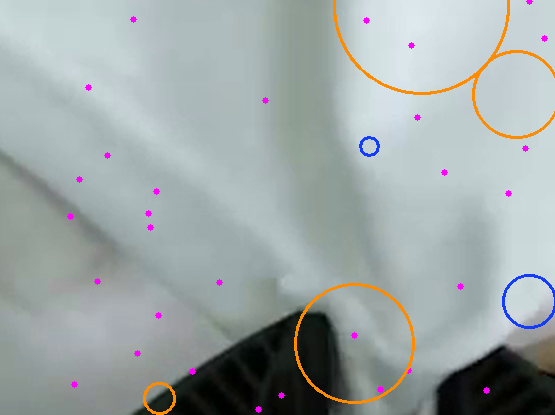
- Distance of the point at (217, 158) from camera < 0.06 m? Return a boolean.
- False
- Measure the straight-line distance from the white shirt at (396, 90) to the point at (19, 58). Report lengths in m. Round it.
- About 0.05 m
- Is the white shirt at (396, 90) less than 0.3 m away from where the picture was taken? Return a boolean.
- True
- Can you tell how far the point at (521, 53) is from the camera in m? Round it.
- About 0.14 m
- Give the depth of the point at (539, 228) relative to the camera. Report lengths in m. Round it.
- About 0.15 m
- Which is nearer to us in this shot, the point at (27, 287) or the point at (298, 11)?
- The point at (298, 11)
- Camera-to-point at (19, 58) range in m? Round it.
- About 0.13 m
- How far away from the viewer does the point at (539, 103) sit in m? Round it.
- About 0.14 m
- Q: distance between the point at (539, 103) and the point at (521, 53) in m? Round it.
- About 0.01 m
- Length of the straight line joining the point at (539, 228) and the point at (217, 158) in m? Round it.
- About 0.05 m
